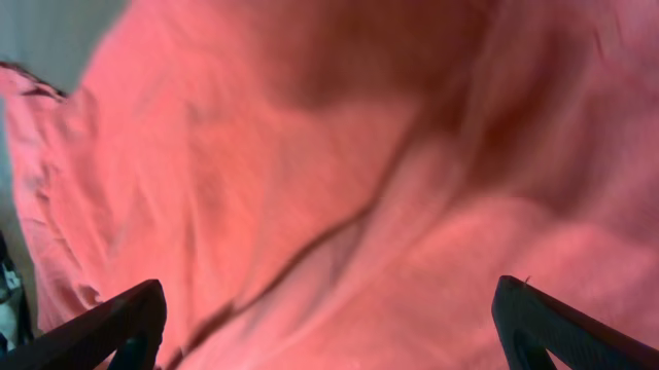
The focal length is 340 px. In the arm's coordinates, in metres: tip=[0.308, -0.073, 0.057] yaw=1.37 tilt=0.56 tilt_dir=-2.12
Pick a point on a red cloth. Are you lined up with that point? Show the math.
Red cloth: pixel (323, 158)
Spot straight below the gripper: (404, 228)
Offset right in the picture ≈ -0.043 m
Offset up in the picture ≈ 0.029 m
Picture right, in the arm's axes = (cos(yaw), sin(yaw)) = (cos(1.37), sin(1.37)) = (0.199, 0.980)
Picture up, in the arm's axes = (-sin(yaw), cos(yaw)) = (-0.980, 0.199)
Move = offset right × picture right + offset up × picture up = -0.043 × (0.199, 0.980) + 0.029 × (-0.980, 0.199) = (-0.037, -0.036) m
Target = tip + move = (0.308, -0.073) + (-0.037, -0.036) = (0.271, -0.109) m
Length of the move = √((-0.037)² + (-0.036)²) = 0.052 m
Lined up (within 0.02 m)? 0.052 ≥ 0.02, so no
